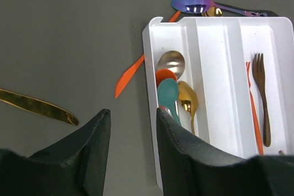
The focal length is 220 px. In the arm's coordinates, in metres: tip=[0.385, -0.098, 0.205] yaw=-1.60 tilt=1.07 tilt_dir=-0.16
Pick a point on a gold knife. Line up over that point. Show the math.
Gold knife: pixel (23, 101)
Going straight down, the gripper lands at: (105, 120)
Error right in the picture ~ -0.117 m
Error up in the picture ~ 0.026 m
Picture right, in the arm's axes = (cos(yaw), sin(yaw)) = (cos(-1.60), sin(-1.60)) = (-0.029, -1.000)
Picture up, in the arm's axes = (-sin(yaw), cos(yaw)) = (1.000, -0.029)
Move = error right * picture right + error up * picture up = -0.117 * (-0.029, -1.000) + 0.026 * (1.000, -0.029) = (0.029, 0.116) m
New position = tip + move = (0.385, -0.098) + (0.029, 0.116) = (0.414, 0.018) m
Distance to move = sqrt(0.029**2 + 0.116**2) = 0.120 m
Lined up already (within 0.02 m)? 0.120 >= 0.02, so no
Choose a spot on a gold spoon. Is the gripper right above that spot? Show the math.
Gold spoon: pixel (188, 98)
Going straight down, the gripper lands at: (105, 120)
Error right in the picture ~ 0.128 m
Error up in the picture ~ 0.035 m
Picture right, in the arm's axes = (cos(yaw), sin(yaw)) = (cos(-1.60), sin(-1.60)) = (-0.029, -1.000)
Picture up, in the arm's axes = (-sin(yaw), cos(yaw)) = (1.000, -0.029)
Move = error right * picture right + error up * picture up = 0.128 * (-0.029, -1.000) + 0.035 * (1.000, -0.029) = (0.031, -0.129) m
New position = tip + move = (0.385, -0.098) + (0.031, -0.129) = (0.416, -0.227) m
Distance to move = sqrt(0.031**2 + (-0.129)**2) = 0.133 m
Lined up (within 0.02 m)? 0.133 >= 0.02, so no
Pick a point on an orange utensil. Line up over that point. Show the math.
Orange utensil: pixel (131, 72)
Going straight down, the gripper lands at: (105, 120)
Error right in the picture ~ 0.039 m
Error up in the picture ~ 0.075 m
Picture right, in the arm's axes = (cos(yaw), sin(yaw)) = (cos(-1.60), sin(-1.60)) = (-0.029, -1.000)
Picture up, in the arm's axes = (-sin(yaw), cos(yaw)) = (1.000, -0.029)
Move = error right * picture right + error up * picture up = 0.039 * (-0.029, -1.000) + 0.075 * (1.000, -0.029) = (0.074, -0.041) m
New position = tip + move = (0.385, -0.098) + (0.074, -0.041) = (0.459, -0.139) m
Distance to move = sqrt(0.074**2 + (-0.041)**2) = 0.085 m
Lined up already (within 0.02 m)? 0.085 >= 0.02, so no
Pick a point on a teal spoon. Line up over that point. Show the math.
Teal spoon: pixel (168, 91)
Going straight down, the gripper lands at: (105, 120)
Error right in the picture ~ 0.088 m
Error up in the picture ~ 0.042 m
Picture right, in the arm's axes = (cos(yaw), sin(yaw)) = (cos(-1.60), sin(-1.60)) = (-0.029, -1.000)
Picture up, in the arm's axes = (-sin(yaw), cos(yaw)) = (1.000, -0.029)
Move = error right * picture right + error up * picture up = 0.088 * (-0.029, -1.000) + 0.042 * (1.000, -0.029) = (0.039, -0.089) m
New position = tip + move = (0.385, -0.098) + (0.039, -0.089) = (0.424, -0.187) m
Distance to move = sqrt(0.039**2 + (-0.089)**2) = 0.097 m
Lined up already (within 0.02 m)? 0.097 >= 0.02, so no
